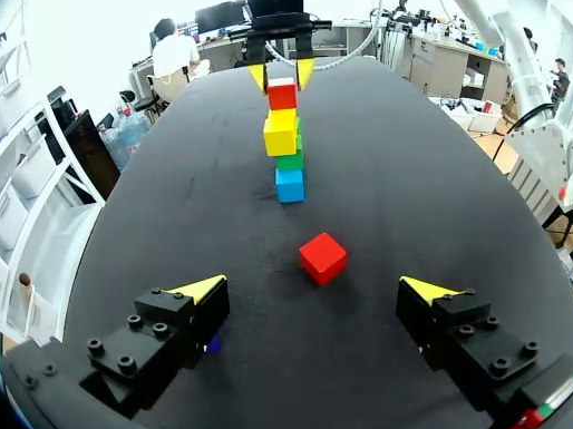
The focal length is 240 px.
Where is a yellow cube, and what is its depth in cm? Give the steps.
Position in the image: (280, 125)
Endpoints: (263, 133), (295, 133)
Span in the image = 295 - 263 = 32 px
True span ≈ 3.2 cm
Depth = focal length * true span / span in the image = 240 * 3.2 / 32 = 24.0 cm
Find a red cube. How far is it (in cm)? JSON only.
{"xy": [282, 88], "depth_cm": 24.1}
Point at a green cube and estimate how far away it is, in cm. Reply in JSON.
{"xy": [292, 162], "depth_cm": 26.4}
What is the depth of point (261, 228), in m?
0.251
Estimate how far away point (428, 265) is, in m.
0.209
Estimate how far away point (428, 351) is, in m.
0.065
